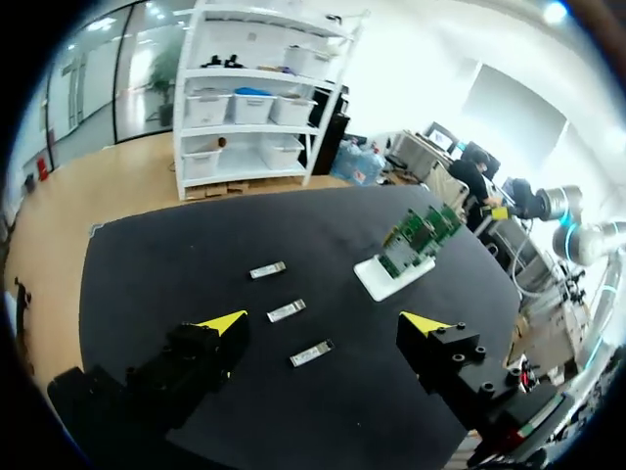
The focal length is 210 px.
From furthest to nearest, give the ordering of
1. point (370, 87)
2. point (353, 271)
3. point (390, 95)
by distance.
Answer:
point (390, 95), point (370, 87), point (353, 271)

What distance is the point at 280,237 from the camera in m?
0.380

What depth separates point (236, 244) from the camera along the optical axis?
0.336 m

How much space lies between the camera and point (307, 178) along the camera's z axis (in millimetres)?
1874

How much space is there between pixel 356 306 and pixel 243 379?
0.210 meters

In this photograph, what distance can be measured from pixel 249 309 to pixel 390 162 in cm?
251.2

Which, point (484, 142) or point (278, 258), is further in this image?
point (484, 142)

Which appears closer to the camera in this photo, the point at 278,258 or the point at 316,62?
the point at 278,258

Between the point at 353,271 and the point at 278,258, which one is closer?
the point at 278,258

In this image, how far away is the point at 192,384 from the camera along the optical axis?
0.045m

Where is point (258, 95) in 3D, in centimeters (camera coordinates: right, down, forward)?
(-42.8, -96.2, 108.3)

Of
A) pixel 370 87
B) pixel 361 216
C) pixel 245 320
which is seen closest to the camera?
pixel 245 320

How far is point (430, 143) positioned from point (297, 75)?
2328 mm

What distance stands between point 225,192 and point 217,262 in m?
1.399

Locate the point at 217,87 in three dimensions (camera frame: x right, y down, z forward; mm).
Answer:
(-850, -1227, 1164)

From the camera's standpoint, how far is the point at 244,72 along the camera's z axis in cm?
89.5

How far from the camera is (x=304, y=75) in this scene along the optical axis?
1.124m

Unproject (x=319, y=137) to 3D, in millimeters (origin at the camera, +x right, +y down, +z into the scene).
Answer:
(-29, -861, 1593)

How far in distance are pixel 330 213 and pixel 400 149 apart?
3139 mm

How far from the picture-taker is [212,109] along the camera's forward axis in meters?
0.984

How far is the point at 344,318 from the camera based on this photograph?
11.98 inches

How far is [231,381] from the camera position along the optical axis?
0.620 ft

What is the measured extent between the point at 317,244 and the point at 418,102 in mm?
3112
